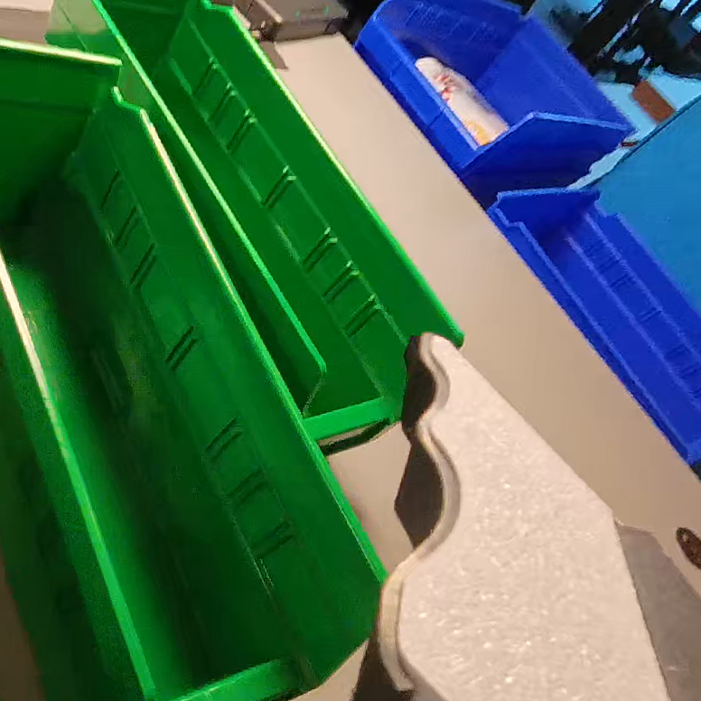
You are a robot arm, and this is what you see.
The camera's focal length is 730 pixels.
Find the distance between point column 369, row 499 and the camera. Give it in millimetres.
429
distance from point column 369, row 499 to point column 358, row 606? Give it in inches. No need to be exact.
7
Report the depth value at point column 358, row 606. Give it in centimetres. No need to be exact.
26
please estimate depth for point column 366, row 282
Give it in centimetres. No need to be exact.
41
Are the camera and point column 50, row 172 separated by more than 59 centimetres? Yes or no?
no
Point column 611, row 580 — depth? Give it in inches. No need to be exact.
3
